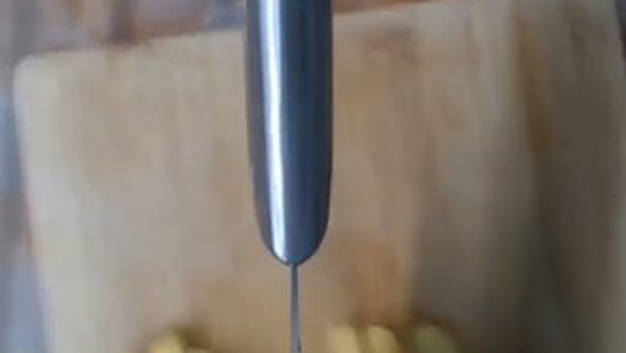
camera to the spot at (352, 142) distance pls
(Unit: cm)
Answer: 25.3 cm
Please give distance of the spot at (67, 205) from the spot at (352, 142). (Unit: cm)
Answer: 8.6 cm
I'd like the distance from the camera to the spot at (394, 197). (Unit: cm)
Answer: 25.2 cm
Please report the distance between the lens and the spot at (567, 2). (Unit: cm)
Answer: 25.2 cm
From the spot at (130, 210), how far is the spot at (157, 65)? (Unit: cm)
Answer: 4.3 cm
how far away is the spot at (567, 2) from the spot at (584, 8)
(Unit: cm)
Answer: 0.5 cm
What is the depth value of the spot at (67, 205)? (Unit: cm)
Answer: 25.4 cm
